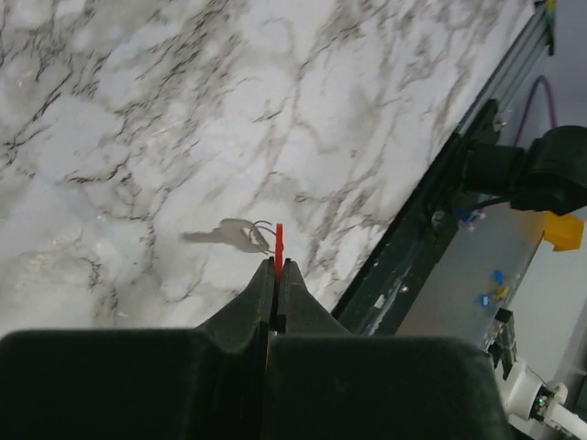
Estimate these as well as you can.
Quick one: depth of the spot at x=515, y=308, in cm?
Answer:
218.1 centimetres
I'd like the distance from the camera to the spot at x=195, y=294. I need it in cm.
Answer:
23.9 centimetres
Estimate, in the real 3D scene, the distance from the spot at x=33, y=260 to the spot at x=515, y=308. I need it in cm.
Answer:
254.3 centimetres
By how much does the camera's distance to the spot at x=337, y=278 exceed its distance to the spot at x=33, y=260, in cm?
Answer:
17.6 centimetres
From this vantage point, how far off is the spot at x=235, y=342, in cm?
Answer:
6.9 centimetres
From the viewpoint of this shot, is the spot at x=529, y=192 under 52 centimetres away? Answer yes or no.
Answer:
yes
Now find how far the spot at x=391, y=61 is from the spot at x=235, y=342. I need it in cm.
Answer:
31.6 centimetres
